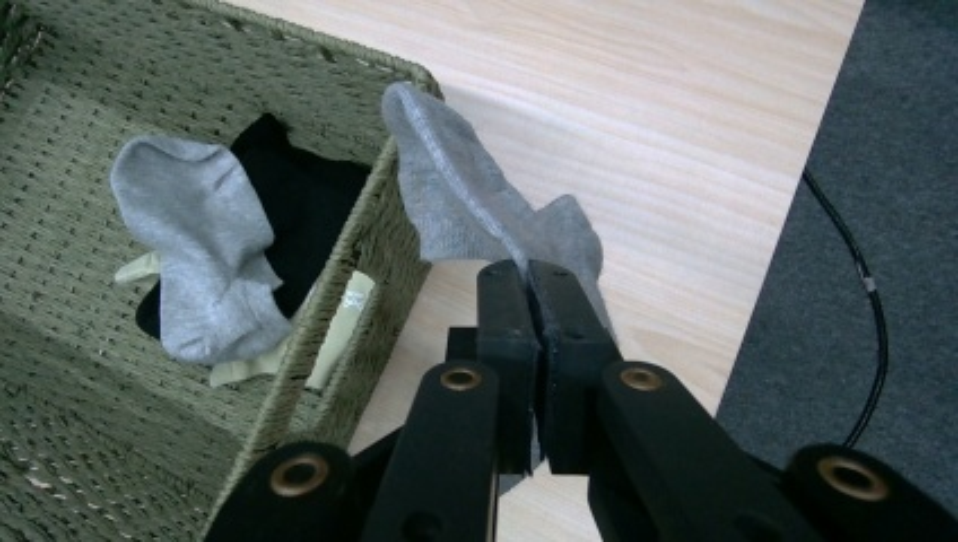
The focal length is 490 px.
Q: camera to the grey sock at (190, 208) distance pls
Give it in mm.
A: 275
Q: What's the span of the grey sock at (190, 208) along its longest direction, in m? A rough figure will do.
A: 0.13
